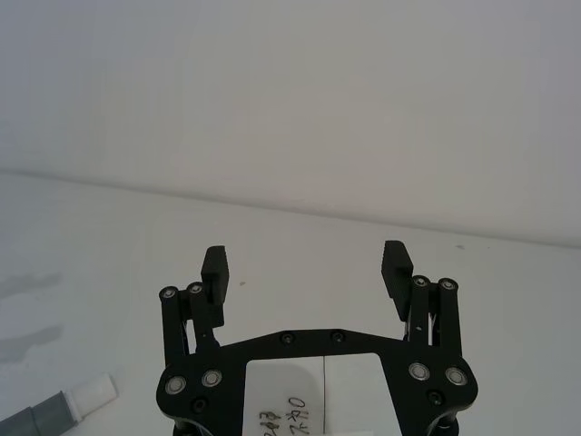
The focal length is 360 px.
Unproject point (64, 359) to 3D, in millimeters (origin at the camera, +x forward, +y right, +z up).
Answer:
(275, -178, -110)

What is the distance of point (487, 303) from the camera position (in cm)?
35.0

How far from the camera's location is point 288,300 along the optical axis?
340 mm

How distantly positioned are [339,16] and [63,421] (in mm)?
409

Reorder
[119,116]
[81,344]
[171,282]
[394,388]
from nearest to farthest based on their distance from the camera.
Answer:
[394,388] → [81,344] → [171,282] → [119,116]

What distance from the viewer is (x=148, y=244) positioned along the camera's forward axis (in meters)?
0.397

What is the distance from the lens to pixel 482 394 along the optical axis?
270 mm

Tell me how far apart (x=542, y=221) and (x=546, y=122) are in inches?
5.12

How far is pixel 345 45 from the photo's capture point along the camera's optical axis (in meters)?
0.374

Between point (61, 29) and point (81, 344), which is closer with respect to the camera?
point (81, 344)

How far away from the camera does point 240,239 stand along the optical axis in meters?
0.414

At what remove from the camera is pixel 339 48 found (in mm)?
376

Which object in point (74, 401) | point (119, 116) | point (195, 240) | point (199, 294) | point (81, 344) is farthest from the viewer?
point (119, 116)

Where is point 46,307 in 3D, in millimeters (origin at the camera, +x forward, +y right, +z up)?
(316, -220, -80)

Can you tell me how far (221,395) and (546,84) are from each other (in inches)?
16.83

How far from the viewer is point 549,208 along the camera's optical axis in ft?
1.422

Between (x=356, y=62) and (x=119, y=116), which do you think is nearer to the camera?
(x=356, y=62)

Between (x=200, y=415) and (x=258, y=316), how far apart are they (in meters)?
0.224

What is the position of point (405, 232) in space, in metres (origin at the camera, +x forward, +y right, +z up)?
(0.442, 0.140, -0.019)

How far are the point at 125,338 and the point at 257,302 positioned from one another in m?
0.115

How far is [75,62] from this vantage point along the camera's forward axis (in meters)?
0.434

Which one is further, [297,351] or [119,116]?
[119,116]

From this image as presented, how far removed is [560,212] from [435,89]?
22.5 cm
